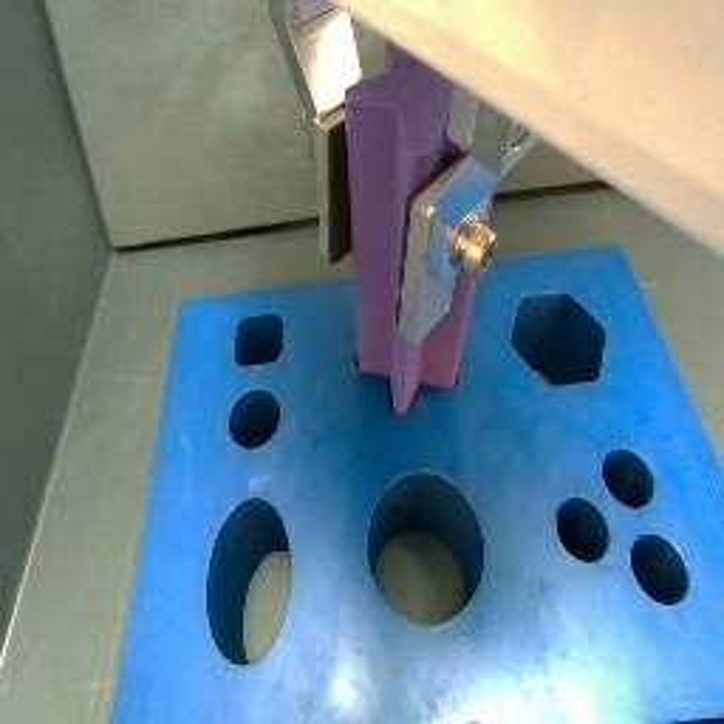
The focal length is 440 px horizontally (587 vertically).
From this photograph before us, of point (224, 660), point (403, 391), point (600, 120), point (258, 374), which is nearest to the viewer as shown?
point (600, 120)

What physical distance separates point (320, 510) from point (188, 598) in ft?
0.17

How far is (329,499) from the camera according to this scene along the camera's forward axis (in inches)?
6.74

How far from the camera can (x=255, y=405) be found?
202 mm

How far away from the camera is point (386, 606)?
15.2 cm

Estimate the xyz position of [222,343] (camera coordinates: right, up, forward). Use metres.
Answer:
(-0.062, 0.008, 0.211)

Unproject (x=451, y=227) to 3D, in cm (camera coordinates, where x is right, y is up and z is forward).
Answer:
(2.4, 2.5, 10.7)

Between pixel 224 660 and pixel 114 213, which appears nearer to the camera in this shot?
pixel 224 660

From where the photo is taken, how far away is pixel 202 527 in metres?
0.17

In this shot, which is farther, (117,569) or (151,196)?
(151,196)

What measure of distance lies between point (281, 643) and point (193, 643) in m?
0.03

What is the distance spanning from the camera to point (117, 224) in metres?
0.31

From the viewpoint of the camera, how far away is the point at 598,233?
297 millimetres

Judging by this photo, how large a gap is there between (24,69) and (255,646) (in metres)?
0.29

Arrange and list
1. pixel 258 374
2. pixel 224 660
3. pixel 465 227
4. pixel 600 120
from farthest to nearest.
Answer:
1. pixel 258 374
2. pixel 224 660
3. pixel 465 227
4. pixel 600 120

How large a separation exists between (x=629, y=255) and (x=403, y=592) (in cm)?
22.2

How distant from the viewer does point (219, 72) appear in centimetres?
29.6

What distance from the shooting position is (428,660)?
14.4 centimetres

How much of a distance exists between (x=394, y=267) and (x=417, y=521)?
0.10m

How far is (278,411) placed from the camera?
198 mm

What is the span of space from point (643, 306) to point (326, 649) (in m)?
0.18

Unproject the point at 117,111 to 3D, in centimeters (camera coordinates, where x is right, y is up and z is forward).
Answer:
(-16.1, 12.9, 29.8)

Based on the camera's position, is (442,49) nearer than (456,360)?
Yes
